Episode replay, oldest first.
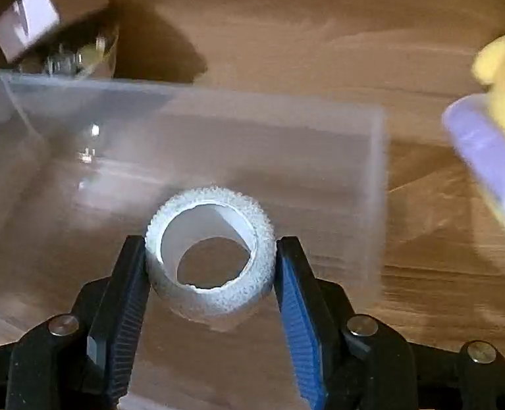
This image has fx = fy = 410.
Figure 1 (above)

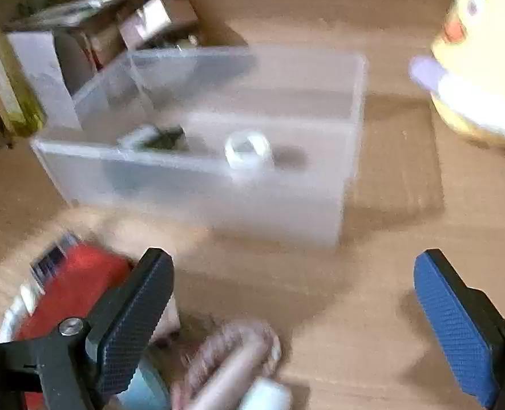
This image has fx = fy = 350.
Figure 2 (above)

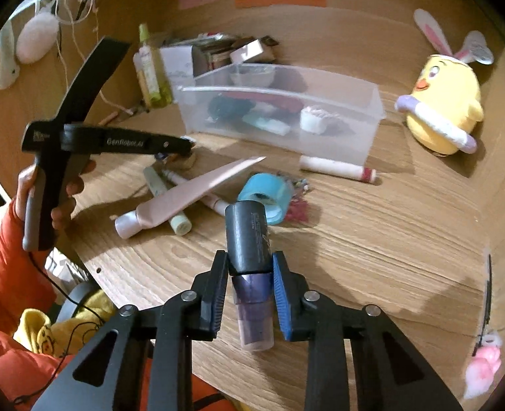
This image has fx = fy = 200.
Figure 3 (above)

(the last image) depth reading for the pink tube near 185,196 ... 6.3 inches
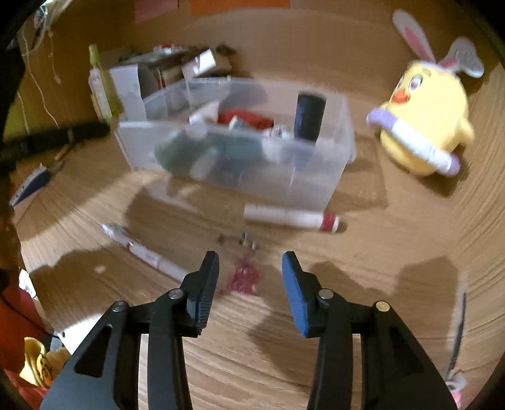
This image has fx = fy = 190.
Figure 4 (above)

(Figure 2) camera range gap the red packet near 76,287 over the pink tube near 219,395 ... 1.9 inches
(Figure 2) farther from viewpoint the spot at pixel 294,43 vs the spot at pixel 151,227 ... the spot at pixel 294,43
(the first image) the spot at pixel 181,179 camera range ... 10.7 inches
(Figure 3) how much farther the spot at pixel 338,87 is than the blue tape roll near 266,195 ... 5.0 inches
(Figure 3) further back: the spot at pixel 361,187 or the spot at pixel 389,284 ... the spot at pixel 361,187
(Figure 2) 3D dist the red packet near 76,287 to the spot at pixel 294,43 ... 14.2 inches
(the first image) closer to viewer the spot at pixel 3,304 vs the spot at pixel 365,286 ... the spot at pixel 365,286
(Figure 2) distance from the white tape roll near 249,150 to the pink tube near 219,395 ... 7.4 inches
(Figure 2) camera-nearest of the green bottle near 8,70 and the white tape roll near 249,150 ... the white tape roll
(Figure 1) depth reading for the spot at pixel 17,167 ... 10.5 inches
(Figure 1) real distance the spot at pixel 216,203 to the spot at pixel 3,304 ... 7.3 inches
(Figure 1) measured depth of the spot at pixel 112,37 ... 11.0 inches
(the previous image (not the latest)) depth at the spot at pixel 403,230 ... 5.9 inches
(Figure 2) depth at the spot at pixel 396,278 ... 8.6 inches
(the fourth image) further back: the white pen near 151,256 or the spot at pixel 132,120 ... the spot at pixel 132,120
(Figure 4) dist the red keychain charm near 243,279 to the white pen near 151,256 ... 3.1 inches
